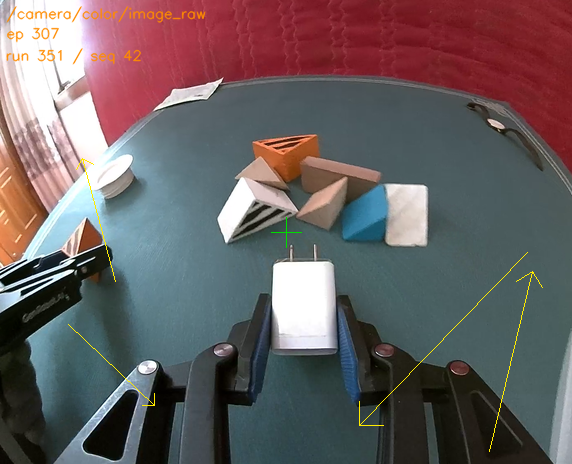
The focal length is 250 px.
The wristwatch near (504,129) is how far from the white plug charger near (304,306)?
About 385 mm
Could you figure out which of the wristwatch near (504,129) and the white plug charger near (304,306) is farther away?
The wristwatch
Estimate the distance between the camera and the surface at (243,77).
About 499 mm
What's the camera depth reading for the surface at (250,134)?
About 294 mm
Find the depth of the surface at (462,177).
About 200 mm
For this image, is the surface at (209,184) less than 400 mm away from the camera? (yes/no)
Yes
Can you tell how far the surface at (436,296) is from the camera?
About 132 mm
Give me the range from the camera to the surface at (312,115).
About 312 mm
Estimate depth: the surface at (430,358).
About 109 mm
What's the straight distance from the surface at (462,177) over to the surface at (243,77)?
About 501 mm
